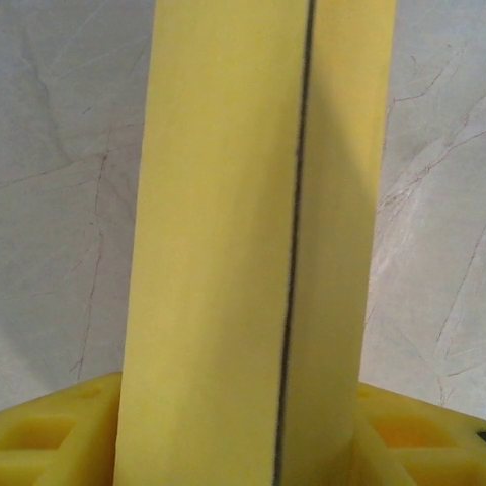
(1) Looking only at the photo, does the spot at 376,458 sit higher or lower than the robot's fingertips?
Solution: lower
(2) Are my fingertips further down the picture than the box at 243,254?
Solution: yes
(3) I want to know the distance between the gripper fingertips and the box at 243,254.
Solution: 49mm
